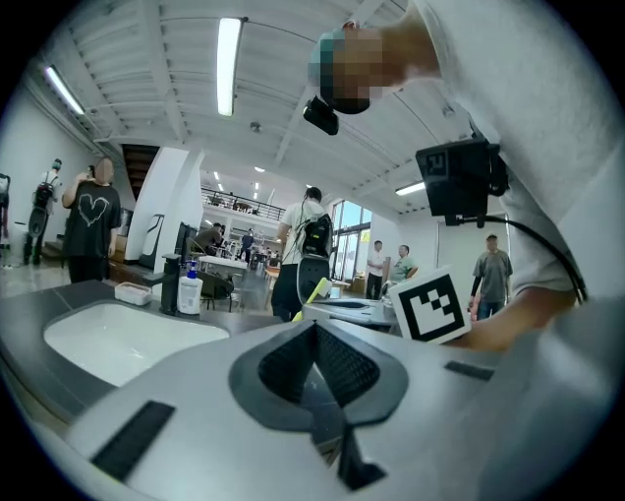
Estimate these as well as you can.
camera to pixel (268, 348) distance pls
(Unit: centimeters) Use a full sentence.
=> Pixel (268, 348) is at a depth of 6.7 cm.
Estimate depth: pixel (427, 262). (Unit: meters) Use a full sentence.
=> Measured from the camera, pixel (427, 262) is 2.806 m away.
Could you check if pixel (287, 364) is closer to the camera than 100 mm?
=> yes
